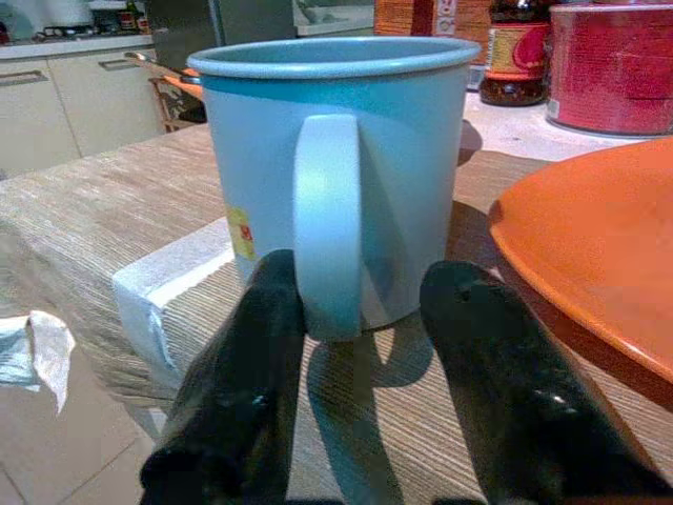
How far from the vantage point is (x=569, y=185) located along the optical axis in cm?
19.2

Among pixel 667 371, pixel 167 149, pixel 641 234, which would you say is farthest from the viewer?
pixel 167 149

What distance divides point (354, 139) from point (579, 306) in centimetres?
7.9

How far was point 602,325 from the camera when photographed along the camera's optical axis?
0.108 metres

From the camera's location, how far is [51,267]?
0.205m

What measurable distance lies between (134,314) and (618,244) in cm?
18.7

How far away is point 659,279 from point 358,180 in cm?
11.7

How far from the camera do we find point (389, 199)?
11.1 cm

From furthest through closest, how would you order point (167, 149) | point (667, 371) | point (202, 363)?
point (167, 149) > point (667, 371) > point (202, 363)

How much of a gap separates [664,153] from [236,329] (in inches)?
9.67

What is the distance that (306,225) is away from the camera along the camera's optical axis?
0.076m

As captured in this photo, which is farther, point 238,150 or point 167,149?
point 167,149

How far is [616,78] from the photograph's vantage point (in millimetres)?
280

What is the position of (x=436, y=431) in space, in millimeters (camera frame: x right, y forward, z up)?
(24, 103, -45)

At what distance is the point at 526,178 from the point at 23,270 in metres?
0.269

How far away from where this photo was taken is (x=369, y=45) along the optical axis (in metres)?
0.162

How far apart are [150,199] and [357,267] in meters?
0.198

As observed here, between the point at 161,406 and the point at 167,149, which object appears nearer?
the point at 161,406

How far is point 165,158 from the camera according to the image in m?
0.309

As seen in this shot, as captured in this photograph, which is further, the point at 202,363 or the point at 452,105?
the point at 452,105

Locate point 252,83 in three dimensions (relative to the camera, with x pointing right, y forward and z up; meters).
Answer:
(-0.020, 0.100, 0.038)

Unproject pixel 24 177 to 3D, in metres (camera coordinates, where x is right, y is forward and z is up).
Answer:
(-0.209, 0.284, 0.046)

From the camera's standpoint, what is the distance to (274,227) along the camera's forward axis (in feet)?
0.385
